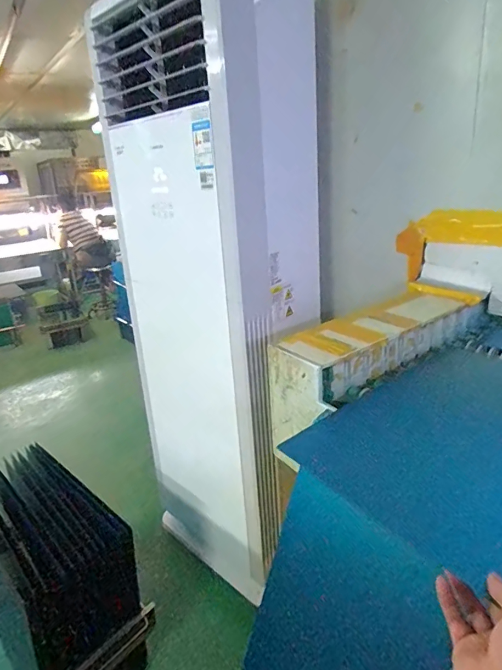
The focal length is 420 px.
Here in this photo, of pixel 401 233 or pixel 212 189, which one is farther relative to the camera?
pixel 401 233

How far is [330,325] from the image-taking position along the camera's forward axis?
36.72 inches

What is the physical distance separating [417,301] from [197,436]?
1.136 meters

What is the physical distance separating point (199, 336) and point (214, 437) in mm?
467

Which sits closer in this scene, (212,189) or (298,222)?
(212,189)

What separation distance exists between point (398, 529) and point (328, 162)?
106.2 centimetres

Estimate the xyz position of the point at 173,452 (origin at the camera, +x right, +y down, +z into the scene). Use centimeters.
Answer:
(-33.5, 49.8, 182.9)

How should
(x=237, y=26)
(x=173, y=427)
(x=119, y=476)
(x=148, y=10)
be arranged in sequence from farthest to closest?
(x=119, y=476) → (x=173, y=427) → (x=148, y=10) → (x=237, y=26)

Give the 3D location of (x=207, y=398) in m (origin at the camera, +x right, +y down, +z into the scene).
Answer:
(-0.187, 0.269, 1.815)

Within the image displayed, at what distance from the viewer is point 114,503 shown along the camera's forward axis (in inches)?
96.51

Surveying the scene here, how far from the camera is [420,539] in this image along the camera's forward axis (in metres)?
0.770

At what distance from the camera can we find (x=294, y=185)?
1.222 metres

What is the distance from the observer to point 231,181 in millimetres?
1053

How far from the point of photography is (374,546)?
31.61 inches

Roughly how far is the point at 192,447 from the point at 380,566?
1.167 metres

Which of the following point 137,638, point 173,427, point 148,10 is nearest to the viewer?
point 148,10

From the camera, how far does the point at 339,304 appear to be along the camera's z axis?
1.425 m

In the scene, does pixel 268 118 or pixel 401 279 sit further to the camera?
pixel 401 279

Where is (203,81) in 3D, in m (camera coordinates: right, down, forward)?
(-0.117, -0.618, 0.978)

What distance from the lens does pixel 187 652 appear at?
1464 millimetres

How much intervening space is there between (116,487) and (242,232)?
1.972m

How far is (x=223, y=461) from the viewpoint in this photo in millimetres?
1865

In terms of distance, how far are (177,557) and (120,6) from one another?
6.445 ft
